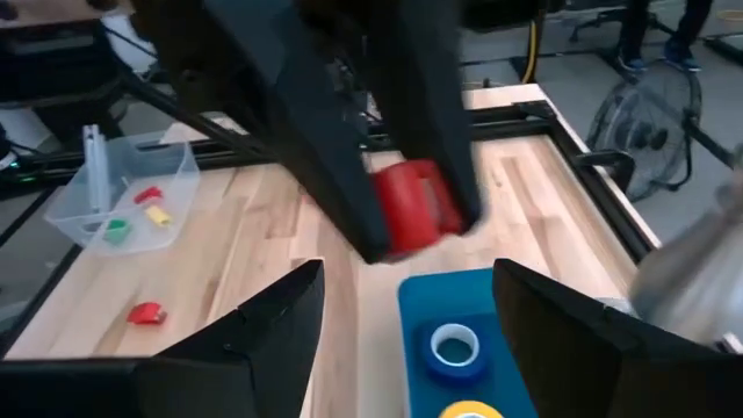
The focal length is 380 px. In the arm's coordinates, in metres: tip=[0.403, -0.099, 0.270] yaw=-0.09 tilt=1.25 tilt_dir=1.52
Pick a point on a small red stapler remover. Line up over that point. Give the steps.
Small red stapler remover: at (409, 208)
Where the gripper would land: (416, 275)
Gap right in the picture ≈ -0.001 m
Gap up in the picture ≈ -0.016 m, after correcting for the viewing angle (in raw pixels, the point is above the landing spot)
Picture right, in the arm's axes = (cos(yaw), sin(yaw)) = (cos(-0.09), sin(-0.09)) = (0.996, -0.090)
Picture up, in the arm's axes = (-sin(yaw), cos(yaw)) = (0.090, 0.996)
Move = gap right × picture right + gap up × picture up = -0.001 × (0.996, -0.090) + (-0.016) × (0.090, 0.996) = (-0.002, -0.016) m
New position = tip + move = (0.403, -0.099) + (-0.002, -0.016) = (0.401, -0.115) m
Distance to move = √((-0.002)² + (-0.016)²) = 0.016 m
Lined up before the move (within 0.02 m)? 0.016 < 0.02, so yes
